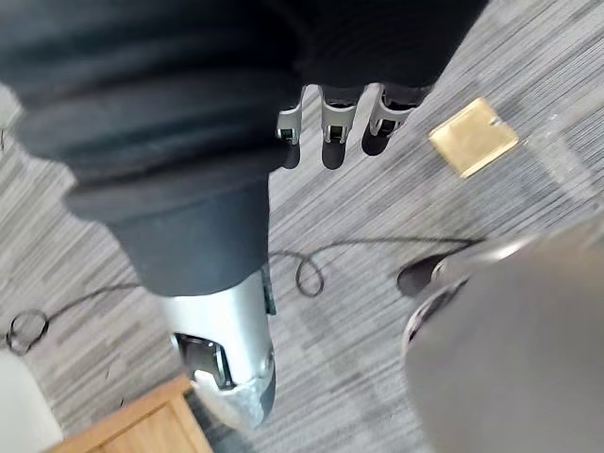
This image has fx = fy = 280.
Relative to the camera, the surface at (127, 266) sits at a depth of 29.6 inches.
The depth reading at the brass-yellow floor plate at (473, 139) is 20.3 inches.
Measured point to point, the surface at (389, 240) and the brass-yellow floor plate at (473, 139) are 9.2 inches apart.
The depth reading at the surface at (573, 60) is 18.7 inches.
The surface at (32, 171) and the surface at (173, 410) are 34.3 inches apart.
